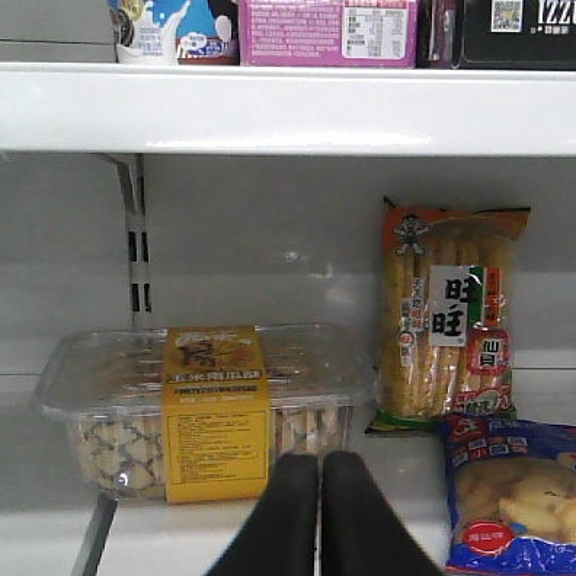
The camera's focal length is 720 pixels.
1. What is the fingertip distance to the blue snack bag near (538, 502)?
39.2 centimeters
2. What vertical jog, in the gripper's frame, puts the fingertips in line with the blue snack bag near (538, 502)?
20.7 centimeters down
